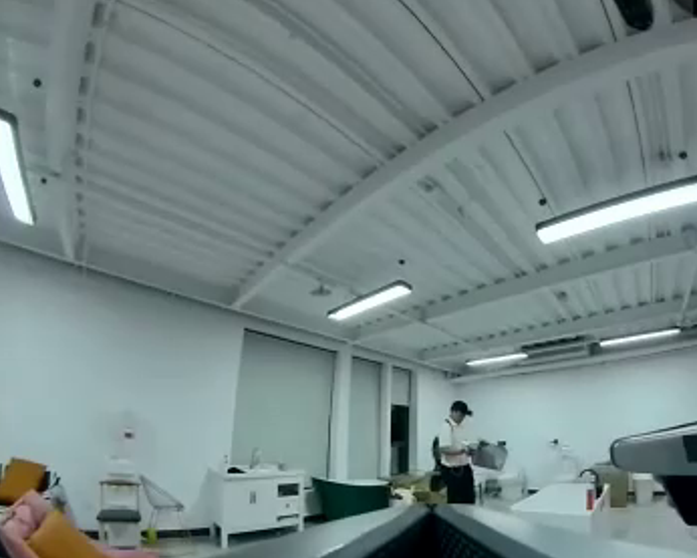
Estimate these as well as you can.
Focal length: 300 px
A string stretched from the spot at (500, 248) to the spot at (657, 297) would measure 2623 millimeters.
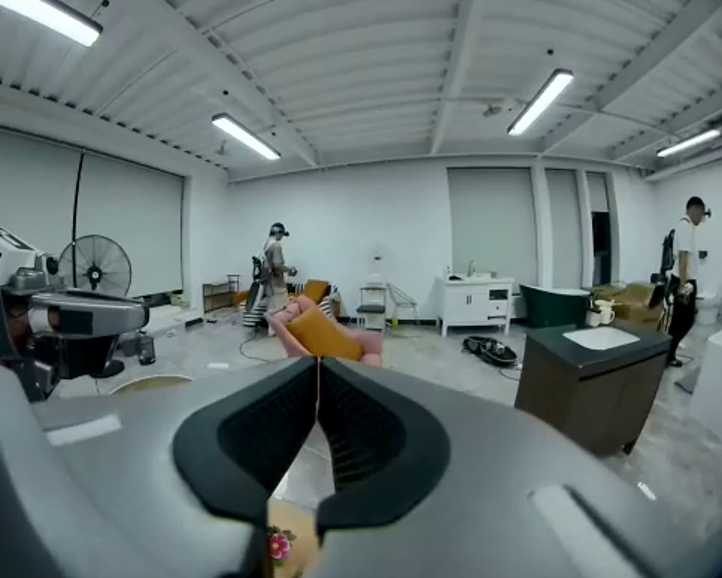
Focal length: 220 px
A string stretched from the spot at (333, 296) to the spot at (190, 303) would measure 2498 millimeters.
